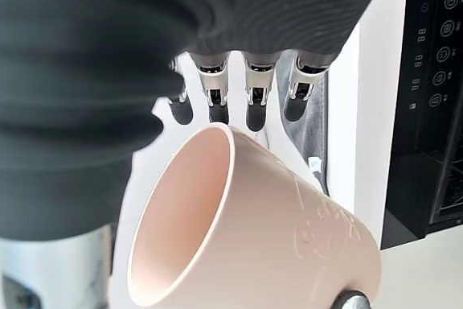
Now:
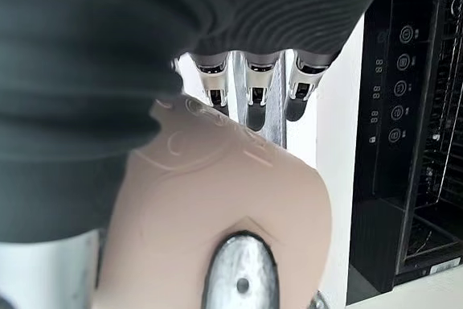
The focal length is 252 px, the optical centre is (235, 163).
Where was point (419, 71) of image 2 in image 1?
[462, 37]
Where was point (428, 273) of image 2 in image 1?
[462, 222]
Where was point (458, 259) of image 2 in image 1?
out of view
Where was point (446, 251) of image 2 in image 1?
out of view
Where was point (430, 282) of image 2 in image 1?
out of view
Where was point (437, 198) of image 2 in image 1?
out of view
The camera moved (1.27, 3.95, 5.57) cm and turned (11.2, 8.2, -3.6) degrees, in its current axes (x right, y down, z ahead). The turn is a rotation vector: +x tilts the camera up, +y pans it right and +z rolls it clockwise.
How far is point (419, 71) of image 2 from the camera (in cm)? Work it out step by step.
Same point in image 1: (462, 37)
Lens distortion: small
Without the rotation = (462, 37) rotated by (-11.2, -8.2, 3.6) degrees = (397, 114)
Disparity in y = 114 - 71 = 43 px
Pixels from centre = 114 - 163 = -49 px
Depth = (focal length · move down - pixels from centre · move ahead) / disparity = (252 · 3.95 - (-49) · 5.57) / 43 = (995.4 - (-272.93)) / 43 = 1268.33 / 43 = 29.5 cm
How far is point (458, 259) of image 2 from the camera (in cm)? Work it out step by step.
Same point in image 1: out of view, so can't triangulate
Estimated depth ≈ 43.5 cm
